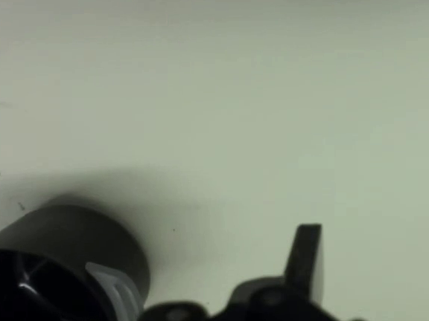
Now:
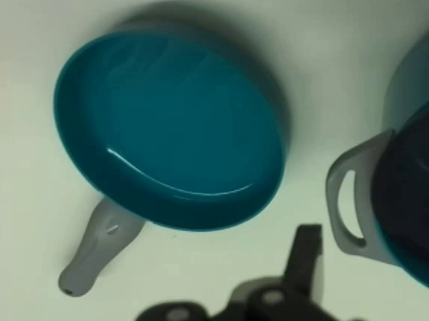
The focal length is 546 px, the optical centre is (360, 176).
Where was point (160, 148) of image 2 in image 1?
out of view
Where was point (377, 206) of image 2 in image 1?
out of view
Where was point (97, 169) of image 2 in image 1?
out of view
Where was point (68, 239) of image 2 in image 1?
out of view
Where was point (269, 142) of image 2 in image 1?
out of view
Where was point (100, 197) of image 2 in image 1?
out of view
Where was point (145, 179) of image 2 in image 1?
out of view
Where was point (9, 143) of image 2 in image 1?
out of view
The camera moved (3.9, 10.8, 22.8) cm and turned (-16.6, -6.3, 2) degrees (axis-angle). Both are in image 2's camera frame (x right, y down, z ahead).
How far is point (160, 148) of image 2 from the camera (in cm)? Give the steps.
Same point in image 1: out of view, so can't triangulate
Depth by eye ≈ 30.1 cm
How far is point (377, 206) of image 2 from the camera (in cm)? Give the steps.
Same point in image 1: out of view, so can't triangulate
Depth by eye ≈ 20.9 cm
